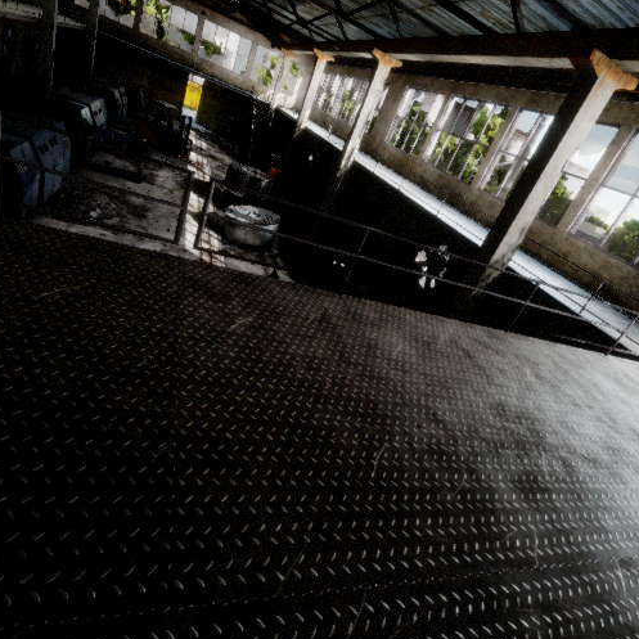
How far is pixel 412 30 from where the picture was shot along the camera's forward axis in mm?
17487

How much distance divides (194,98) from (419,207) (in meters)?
42.7

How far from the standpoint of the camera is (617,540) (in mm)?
2199

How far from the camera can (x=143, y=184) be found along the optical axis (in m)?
17.2

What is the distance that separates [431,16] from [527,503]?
688 inches

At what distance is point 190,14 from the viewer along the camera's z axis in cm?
7067

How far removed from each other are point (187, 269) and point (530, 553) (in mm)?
2734

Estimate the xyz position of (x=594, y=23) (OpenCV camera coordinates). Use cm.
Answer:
(671, -721, 977)

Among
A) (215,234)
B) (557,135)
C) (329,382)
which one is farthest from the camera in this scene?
(215,234)

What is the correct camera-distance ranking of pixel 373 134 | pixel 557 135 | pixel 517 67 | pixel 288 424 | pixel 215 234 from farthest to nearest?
pixel 373 134 → pixel 215 234 → pixel 517 67 → pixel 557 135 → pixel 288 424

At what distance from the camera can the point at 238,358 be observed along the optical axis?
93.9 inches

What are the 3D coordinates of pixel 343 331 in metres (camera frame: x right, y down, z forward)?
(0.19, 0.09, 3.16)

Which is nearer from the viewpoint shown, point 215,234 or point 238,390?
point 238,390

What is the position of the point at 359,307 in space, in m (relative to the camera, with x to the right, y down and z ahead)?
(0.36, -0.10, 3.66)

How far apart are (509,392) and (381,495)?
1906mm

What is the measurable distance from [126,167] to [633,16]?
59.3 ft

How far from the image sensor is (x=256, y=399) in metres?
2.14

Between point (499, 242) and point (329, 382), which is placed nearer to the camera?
point (329, 382)

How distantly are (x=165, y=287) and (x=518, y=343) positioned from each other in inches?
143

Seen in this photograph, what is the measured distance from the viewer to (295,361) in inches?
101

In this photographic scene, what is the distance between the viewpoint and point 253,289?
321 centimetres

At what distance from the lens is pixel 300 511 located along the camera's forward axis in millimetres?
1661

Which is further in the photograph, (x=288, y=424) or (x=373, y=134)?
(x=373, y=134)
